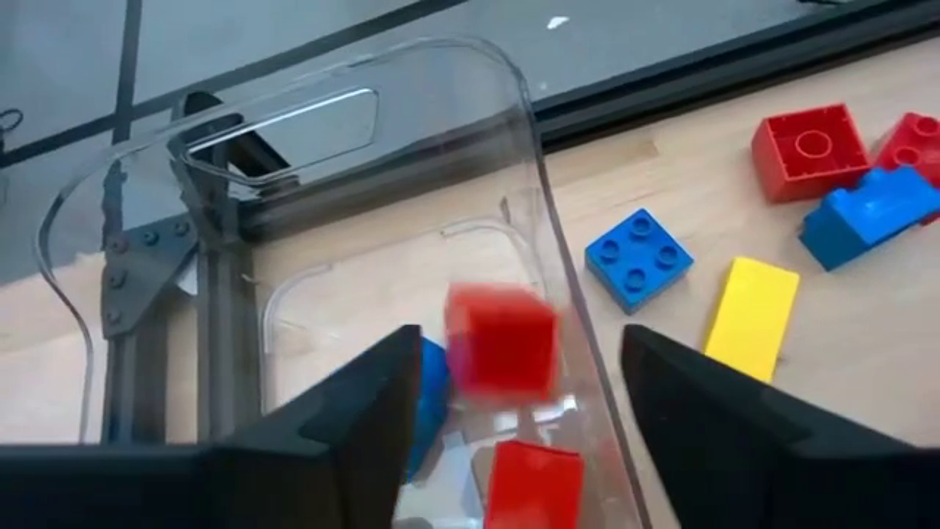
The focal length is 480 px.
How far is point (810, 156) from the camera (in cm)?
19.1
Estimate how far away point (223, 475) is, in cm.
3.7
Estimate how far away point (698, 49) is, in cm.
22.9
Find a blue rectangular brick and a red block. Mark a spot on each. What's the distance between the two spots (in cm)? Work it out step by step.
Blue rectangular brick: pixel (638, 259), depth ≈ 19.9 cm
Red block: pixel (808, 147), depth ≈ 19.8 cm
Difference in the image plane ≈ 8.6 cm
Depth difference = 19.9 − 19.8 = 0.1 cm
Distance = √(difference in the image plane² + depth difference²) = √(8.6² + 0.1²) = 8.6 cm
